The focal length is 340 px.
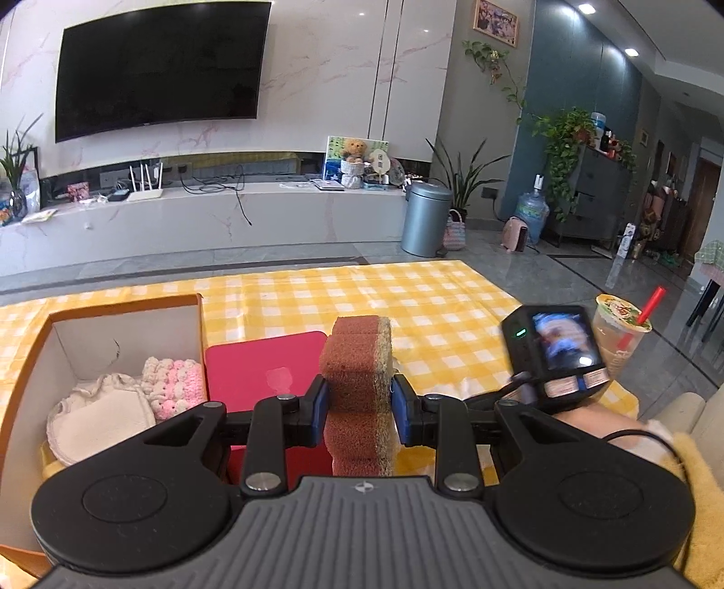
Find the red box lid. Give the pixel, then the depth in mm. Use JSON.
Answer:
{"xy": [267, 367], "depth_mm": 260}

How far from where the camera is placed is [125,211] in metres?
1.26

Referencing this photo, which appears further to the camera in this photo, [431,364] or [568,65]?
[568,65]

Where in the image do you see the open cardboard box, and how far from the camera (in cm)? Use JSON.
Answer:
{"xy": [122, 317], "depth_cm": 30.3}

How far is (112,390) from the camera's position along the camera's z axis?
0.905ft

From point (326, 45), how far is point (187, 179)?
1.02 metres

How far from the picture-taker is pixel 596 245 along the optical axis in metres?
2.69

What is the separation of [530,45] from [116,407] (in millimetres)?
2829

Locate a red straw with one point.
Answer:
(651, 305)

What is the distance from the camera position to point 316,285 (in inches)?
23.82

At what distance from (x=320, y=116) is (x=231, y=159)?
0.53 meters

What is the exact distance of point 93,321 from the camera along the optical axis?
288 millimetres

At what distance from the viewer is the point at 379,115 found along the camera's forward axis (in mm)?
1710

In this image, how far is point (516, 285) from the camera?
5.509ft

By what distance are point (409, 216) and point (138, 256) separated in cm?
142.7

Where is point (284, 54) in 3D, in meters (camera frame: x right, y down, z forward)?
(-0.400, -1.253, 1.343)

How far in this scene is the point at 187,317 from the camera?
1.105 feet

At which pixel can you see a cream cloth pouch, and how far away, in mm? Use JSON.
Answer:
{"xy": [97, 418], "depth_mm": 240}

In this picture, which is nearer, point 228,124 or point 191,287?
point 191,287

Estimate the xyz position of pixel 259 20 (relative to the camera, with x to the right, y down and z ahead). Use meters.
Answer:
(-0.493, -1.330, 1.121)

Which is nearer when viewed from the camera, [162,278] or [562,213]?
[162,278]
